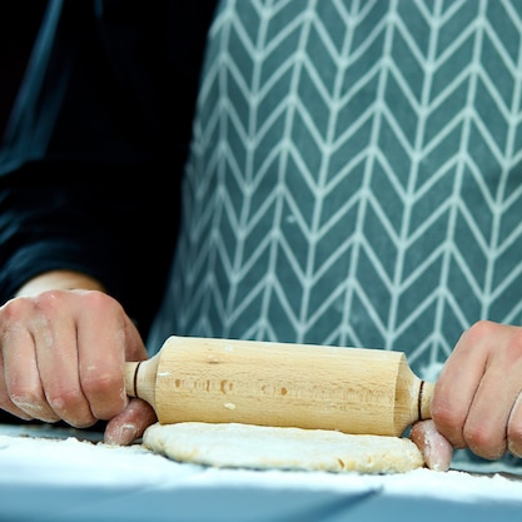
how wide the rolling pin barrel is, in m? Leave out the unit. 0.050
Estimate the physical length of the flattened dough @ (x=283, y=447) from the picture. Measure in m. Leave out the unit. 0.162
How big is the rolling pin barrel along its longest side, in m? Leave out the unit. 0.189
